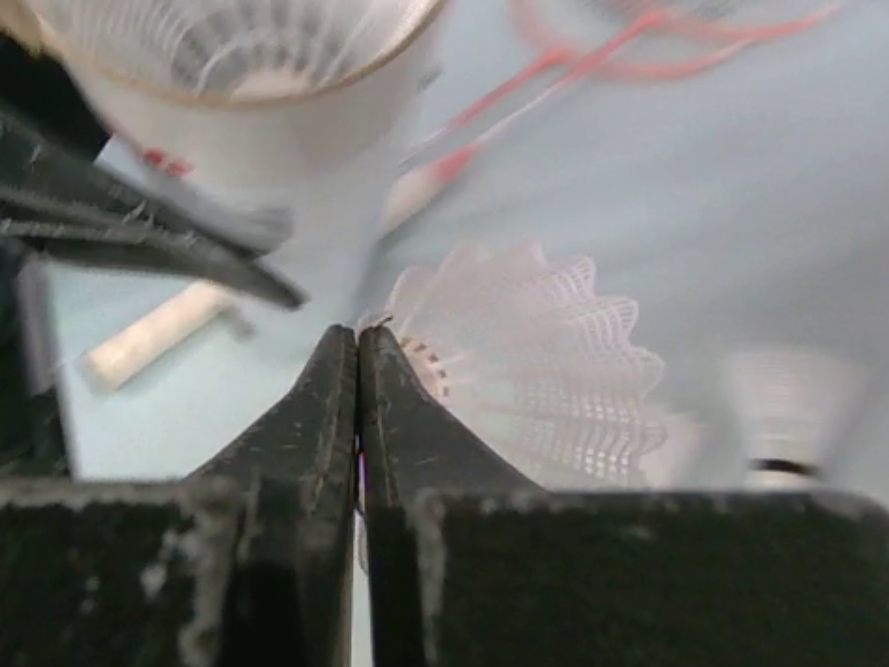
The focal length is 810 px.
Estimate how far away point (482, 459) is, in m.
0.086
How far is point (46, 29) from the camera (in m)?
0.108
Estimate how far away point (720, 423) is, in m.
0.434
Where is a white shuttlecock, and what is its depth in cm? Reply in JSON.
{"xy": [794, 386], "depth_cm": 44.3}
